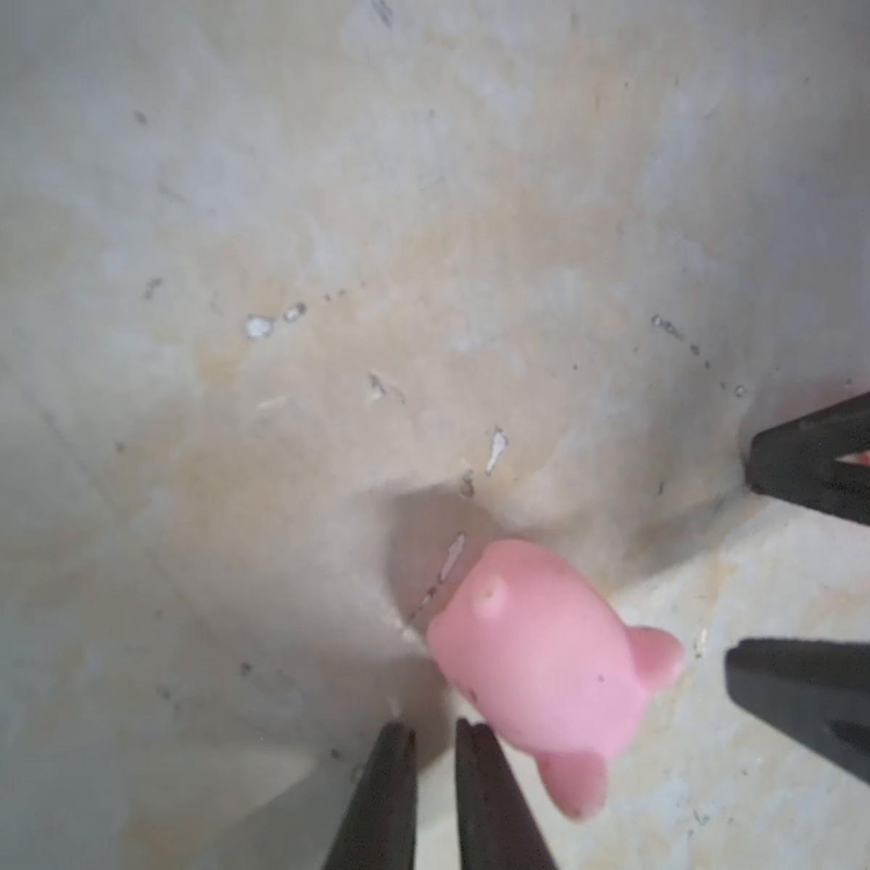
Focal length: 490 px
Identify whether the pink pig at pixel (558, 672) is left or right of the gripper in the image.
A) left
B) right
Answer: B
